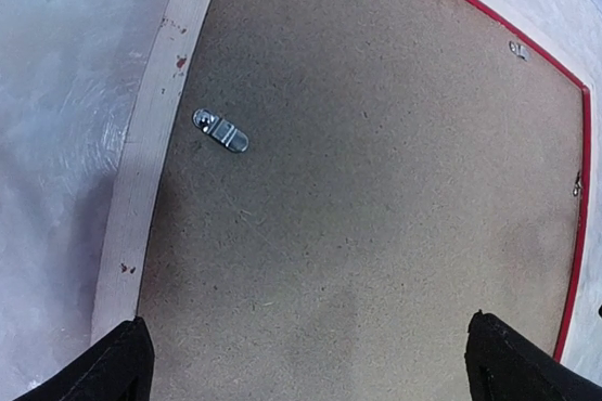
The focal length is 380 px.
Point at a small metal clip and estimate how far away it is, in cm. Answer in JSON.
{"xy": [210, 124], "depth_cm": 14.2}
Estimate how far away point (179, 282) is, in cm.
13.3
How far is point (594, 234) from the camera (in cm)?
29.1
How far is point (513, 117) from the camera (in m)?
0.218
